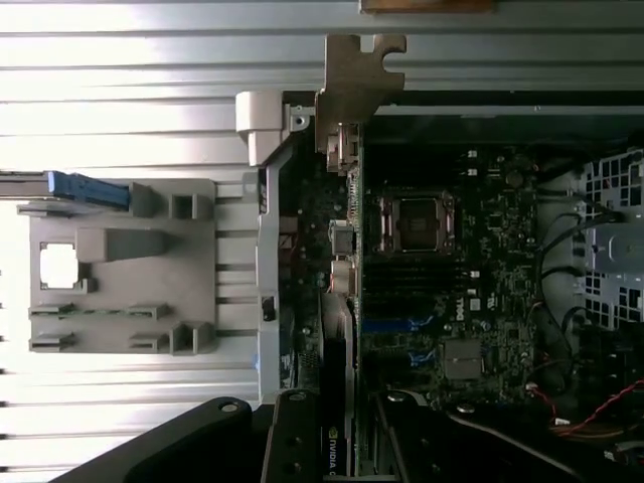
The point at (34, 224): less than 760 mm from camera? yes
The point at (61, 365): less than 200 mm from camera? no
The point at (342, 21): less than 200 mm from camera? no
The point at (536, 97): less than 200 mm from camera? no
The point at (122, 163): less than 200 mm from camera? no
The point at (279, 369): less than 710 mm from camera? yes
